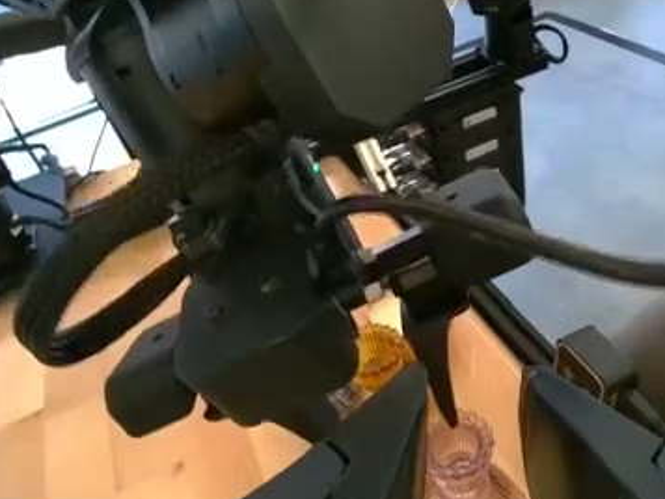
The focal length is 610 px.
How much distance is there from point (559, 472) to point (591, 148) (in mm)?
2163

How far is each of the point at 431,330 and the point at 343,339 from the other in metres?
0.066

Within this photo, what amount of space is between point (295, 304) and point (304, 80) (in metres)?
0.065

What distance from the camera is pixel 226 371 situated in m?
0.187

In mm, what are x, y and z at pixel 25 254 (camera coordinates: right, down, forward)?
(-305, 6, 652)

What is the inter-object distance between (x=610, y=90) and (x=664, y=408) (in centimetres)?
197.8

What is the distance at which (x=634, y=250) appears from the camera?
5.208 feet

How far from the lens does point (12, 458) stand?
474 mm

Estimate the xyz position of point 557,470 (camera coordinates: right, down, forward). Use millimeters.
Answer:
(31, 30, 78)

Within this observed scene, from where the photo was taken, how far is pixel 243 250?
217 mm

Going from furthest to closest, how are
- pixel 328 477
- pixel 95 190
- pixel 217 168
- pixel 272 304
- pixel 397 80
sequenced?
pixel 95 190
pixel 217 168
pixel 272 304
pixel 397 80
pixel 328 477

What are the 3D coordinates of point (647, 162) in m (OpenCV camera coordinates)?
(1.032, -0.287, 1.875)

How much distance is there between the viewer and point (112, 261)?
0.642 metres

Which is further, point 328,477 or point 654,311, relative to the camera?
point 654,311

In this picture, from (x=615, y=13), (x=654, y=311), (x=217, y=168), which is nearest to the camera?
(x=217, y=168)

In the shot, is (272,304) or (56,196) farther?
(56,196)

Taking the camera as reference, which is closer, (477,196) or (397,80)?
(397,80)

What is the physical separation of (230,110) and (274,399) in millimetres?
90

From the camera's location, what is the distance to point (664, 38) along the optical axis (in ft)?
8.304

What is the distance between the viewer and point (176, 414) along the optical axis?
10.06 inches

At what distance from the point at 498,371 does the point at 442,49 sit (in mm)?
291

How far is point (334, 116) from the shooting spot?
0.161 metres

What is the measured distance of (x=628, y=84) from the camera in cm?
229.9
